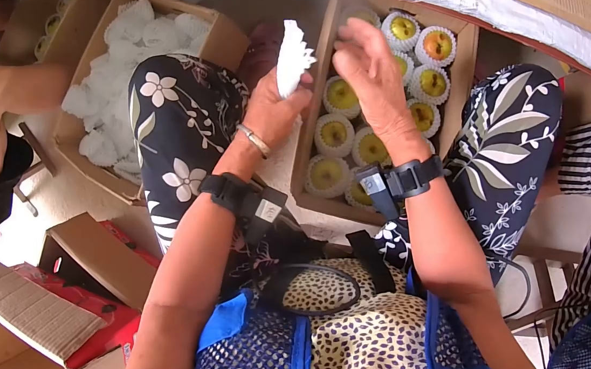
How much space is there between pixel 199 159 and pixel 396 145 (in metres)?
0.214

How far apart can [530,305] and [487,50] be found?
712 millimetres

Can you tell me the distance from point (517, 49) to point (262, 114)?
784 millimetres

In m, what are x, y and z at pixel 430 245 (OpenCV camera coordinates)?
(0.143, 0.068, 0.329)

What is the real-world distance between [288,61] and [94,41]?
52.3 cm

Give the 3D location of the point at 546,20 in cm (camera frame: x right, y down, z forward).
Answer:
(33.7, -20.9, 30.7)

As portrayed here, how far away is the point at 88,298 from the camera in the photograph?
1.845ft

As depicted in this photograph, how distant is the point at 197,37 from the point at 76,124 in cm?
33.1

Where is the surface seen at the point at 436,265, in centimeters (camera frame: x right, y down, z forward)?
(14.8, 9.1, 32.6)

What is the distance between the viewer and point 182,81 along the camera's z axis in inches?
13.35

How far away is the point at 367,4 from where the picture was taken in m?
0.577

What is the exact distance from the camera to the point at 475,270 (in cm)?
30.9

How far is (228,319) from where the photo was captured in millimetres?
282

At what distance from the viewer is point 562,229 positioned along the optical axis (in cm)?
69.0

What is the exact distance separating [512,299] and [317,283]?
2.357ft

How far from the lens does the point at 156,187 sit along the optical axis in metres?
0.355

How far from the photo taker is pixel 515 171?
0.975 feet

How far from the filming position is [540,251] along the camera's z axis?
2.282ft
